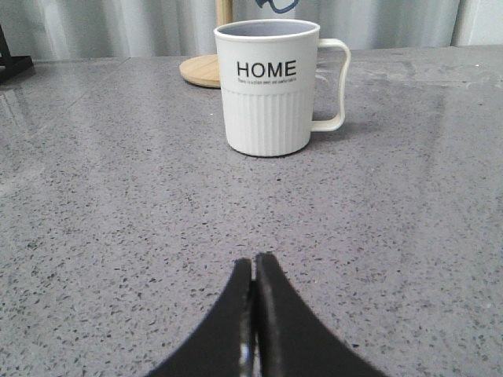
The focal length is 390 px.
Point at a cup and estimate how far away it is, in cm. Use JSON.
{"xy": [268, 56], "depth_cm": 28.3}
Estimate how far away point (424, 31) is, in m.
0.67
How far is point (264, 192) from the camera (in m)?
0.28
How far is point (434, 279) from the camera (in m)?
0.21
